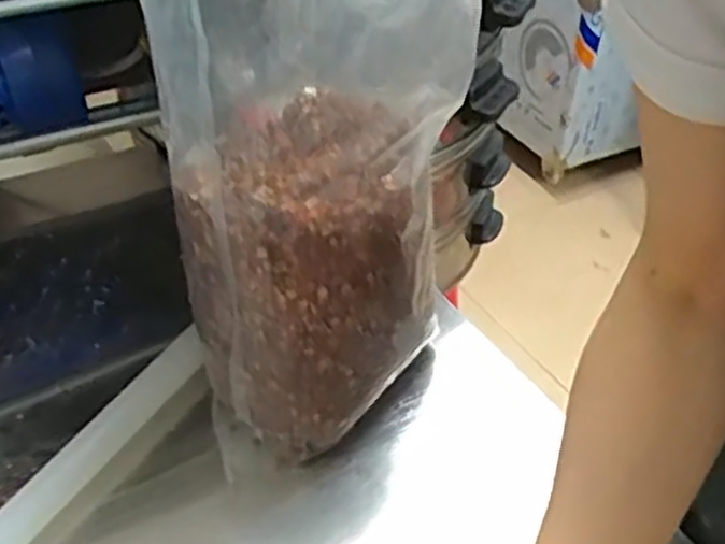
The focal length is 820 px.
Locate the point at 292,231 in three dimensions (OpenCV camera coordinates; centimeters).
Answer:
(-3.9, -2.1, 47.0)

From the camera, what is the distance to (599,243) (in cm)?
207.2

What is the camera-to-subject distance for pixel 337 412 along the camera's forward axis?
0.539 meters

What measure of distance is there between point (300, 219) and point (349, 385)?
4.79 inches

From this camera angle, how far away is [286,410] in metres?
0.530

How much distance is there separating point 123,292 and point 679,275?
1.497 feet

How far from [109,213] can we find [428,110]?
435mm

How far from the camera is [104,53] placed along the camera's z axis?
717 millimetres

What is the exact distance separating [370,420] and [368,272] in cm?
13.0

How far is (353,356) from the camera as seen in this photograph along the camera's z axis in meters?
0.522

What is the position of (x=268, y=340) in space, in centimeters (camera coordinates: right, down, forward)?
(-5.7, 4.3, 50.5)

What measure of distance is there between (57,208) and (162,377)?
0.363 metres

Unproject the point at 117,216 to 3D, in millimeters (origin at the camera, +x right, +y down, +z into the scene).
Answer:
(-232, -49, 814)

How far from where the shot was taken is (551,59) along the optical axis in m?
2.036

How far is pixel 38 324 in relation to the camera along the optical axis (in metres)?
0.655

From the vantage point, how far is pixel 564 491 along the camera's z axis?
37.5 centimetres

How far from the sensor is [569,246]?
202.6cm

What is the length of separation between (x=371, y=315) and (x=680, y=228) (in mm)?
206
